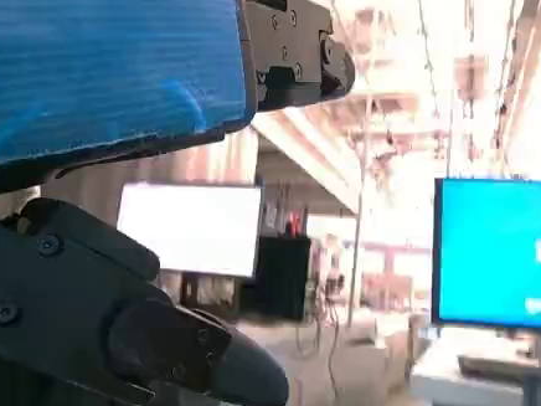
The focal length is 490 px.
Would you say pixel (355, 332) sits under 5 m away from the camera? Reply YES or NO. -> YES.
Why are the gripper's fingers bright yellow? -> They aren't yellow; they're black.
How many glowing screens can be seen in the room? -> Two.
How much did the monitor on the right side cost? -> The photo can't tell us that.
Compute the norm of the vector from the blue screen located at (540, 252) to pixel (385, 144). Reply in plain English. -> Pixel (385, 144) lies at a distance from the blue screen located at (540, 252) of about 4.08 m.
